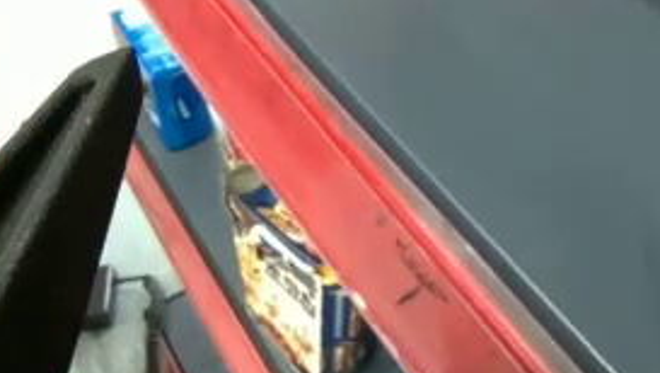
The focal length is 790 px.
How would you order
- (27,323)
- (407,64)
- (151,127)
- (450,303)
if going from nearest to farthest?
(27,323) → (450,303) → (407,64) → (151,127)

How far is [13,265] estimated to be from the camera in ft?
0.280

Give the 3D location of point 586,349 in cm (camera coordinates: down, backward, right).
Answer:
(4.4, -21.4, 6.9)

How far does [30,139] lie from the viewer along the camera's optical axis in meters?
0.101

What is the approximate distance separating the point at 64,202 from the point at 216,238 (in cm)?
64.9

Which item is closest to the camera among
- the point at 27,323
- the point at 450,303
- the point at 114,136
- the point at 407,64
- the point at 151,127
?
the point at 27,323

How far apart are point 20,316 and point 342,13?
0.240 meters

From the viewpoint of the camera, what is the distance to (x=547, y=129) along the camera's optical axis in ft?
0.863

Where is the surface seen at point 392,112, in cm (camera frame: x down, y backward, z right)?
(-2.6, -27.4, 2.2)

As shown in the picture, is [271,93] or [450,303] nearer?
[450,303]

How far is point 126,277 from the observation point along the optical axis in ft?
4.055

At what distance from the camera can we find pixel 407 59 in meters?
0.290

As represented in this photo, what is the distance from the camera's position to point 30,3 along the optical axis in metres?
1.665

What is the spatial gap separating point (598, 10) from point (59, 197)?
0.842 ft

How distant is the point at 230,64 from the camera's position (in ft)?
1.087

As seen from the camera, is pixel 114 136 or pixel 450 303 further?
pixel 450 303

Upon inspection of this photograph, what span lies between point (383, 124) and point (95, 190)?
0.172 m

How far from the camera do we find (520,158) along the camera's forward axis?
255 mm

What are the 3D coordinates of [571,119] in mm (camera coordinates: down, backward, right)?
(-23, -264, 83)

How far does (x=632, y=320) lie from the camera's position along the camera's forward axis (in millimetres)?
217

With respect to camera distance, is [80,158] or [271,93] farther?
[271,93]

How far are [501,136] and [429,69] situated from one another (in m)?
0.041
